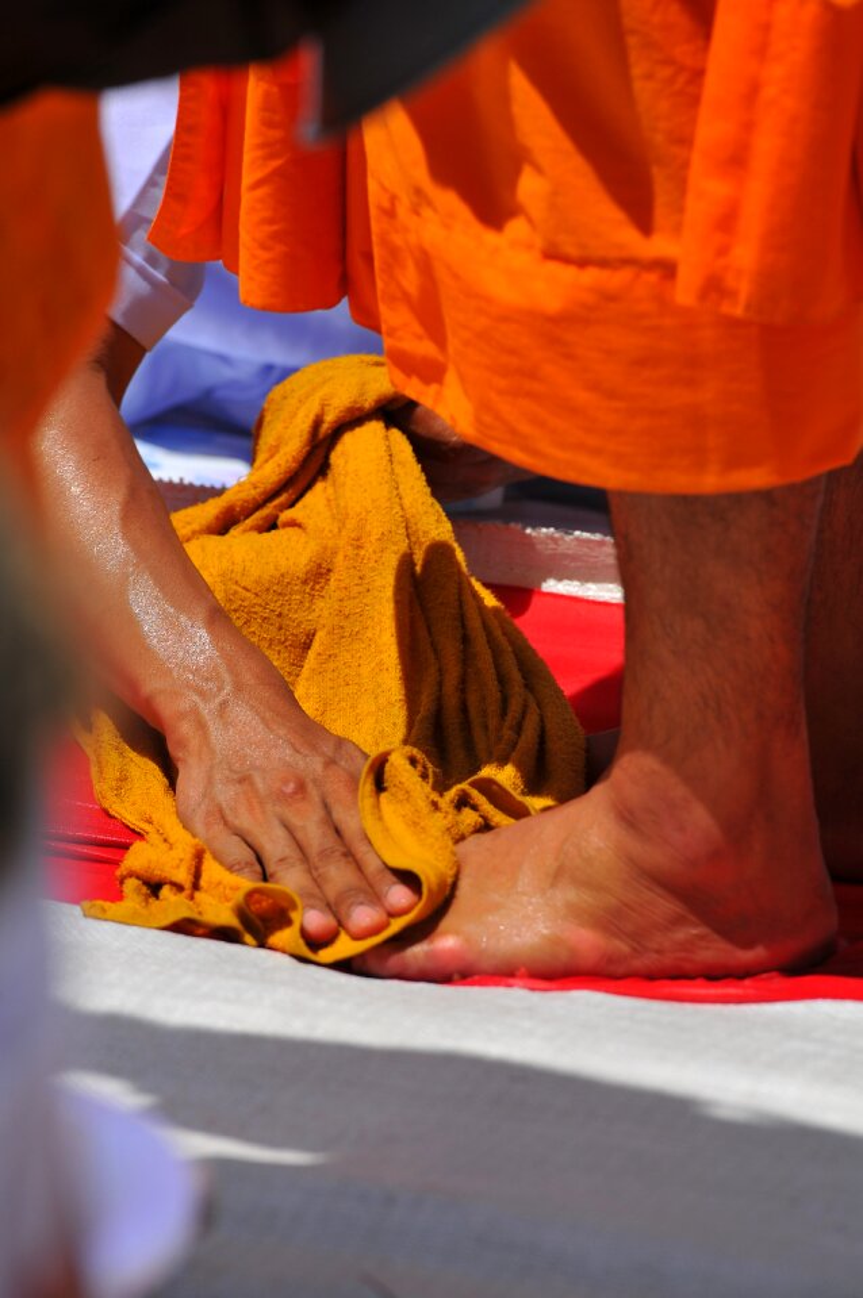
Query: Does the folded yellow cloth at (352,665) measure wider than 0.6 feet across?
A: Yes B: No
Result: A
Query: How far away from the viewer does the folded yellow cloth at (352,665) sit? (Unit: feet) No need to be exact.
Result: 4 feet.
